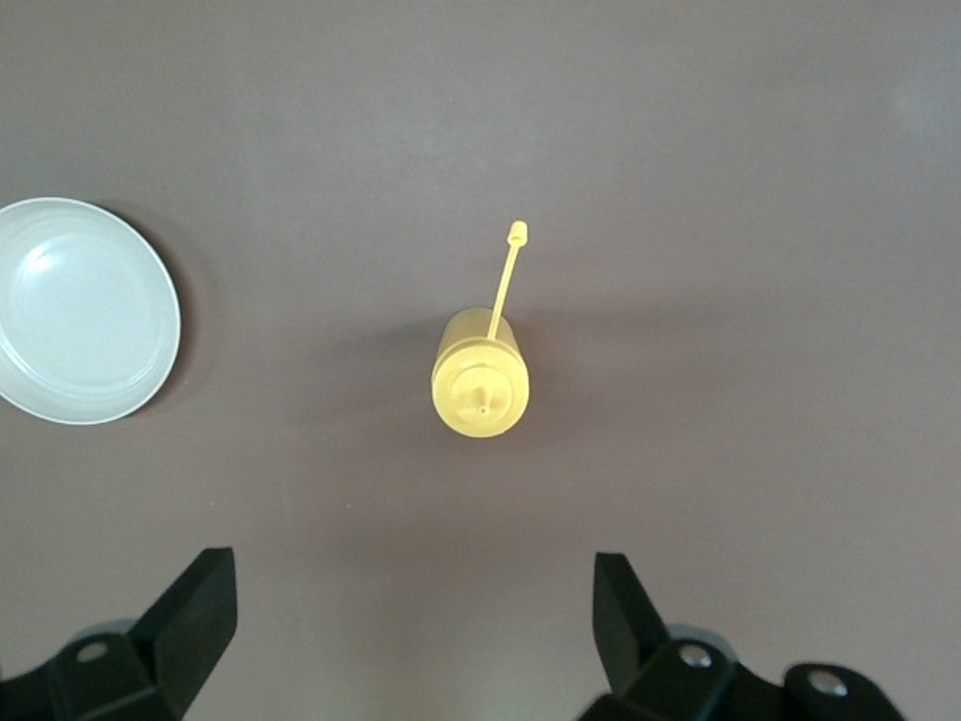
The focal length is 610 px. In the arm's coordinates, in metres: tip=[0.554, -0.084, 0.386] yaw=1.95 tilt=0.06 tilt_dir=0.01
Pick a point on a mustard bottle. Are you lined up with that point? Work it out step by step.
Mustard bottle: pixel (480, 382)
Where the gripper would land: (447, 378)
Gap right in the image ≈ 0.021 m
Gap up in the image ≈ -0.002 m
Image right, in the arm's axes = (cos(yaw), sin(yaw)) = (cos(1.95), sin(1.95)) = (-0.370, 0.929)
Image up, in the arm's axes = (-sin(yaw), cos(yaw)) = (-0.929, -0.370)
Move = gap right × image right + gap up × image up = 0.021 × (-0.370, 0.929) + (-0.002) × (-0.929, -0.370) = (-0.006, 0.020) m
Target = tip + move = (0.554, -0.084) + (-0.006, 0.020) = (0.548, -0.064) m
Length of the move = √((-0.006)² + 0.020²) = 0.021 m
Lined up (within 0.02 m)? 0.021 ≥ 0.02, so no
